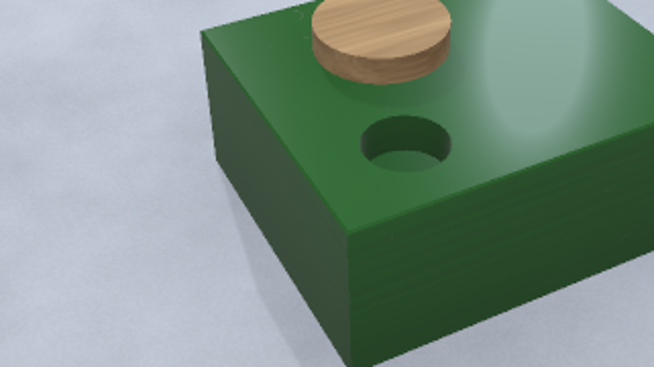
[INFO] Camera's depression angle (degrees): 40
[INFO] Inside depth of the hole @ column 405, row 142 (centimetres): 1.0
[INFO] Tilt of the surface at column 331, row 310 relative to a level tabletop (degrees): 90
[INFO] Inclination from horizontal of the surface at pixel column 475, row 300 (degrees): 90
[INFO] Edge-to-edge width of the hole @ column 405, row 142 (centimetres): 1.9
